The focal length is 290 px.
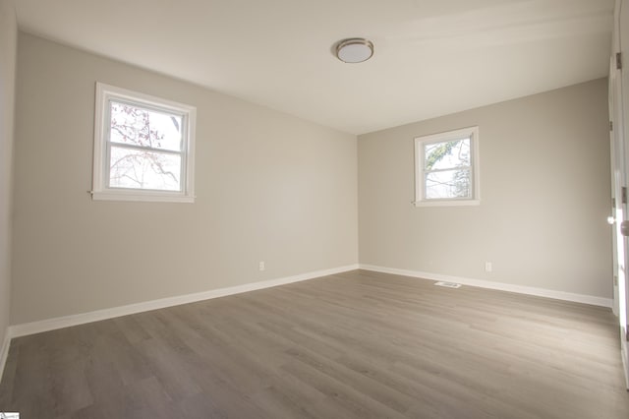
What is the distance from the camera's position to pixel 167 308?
131 inches

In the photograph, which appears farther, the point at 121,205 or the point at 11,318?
the point at 121,205

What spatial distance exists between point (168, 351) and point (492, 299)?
3.64m

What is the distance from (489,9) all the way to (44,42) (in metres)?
3.94

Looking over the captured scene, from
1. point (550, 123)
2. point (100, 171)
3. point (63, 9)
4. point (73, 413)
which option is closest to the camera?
point (73, 413)

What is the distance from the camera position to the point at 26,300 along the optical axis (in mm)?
2576

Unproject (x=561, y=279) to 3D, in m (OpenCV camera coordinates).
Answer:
(3.13, 0.89, 3.72)

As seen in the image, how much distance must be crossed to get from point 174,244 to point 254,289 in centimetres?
129

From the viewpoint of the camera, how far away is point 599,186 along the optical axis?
349cm

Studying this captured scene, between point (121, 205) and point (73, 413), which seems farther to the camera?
point (121, 205)

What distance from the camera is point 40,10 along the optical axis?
2.37 meters

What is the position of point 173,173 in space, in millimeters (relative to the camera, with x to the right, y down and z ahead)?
(-1715, -436, 3568)

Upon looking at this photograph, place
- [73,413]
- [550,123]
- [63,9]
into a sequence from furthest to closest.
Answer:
[550,123] > [63,9] > [73,413]

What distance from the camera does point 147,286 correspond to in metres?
3.26

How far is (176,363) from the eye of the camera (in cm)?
207

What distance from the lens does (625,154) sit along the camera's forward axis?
5.82 feet

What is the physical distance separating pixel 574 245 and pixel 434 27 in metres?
3.16

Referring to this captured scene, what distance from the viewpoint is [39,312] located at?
8.63 ft

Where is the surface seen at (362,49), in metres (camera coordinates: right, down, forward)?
(0.47, -1.56, 2.87)

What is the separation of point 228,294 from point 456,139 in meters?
4.19

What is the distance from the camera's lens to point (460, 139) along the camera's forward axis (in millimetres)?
4688

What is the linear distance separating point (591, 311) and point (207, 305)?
14.1ft

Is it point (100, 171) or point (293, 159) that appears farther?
point (293, 159)
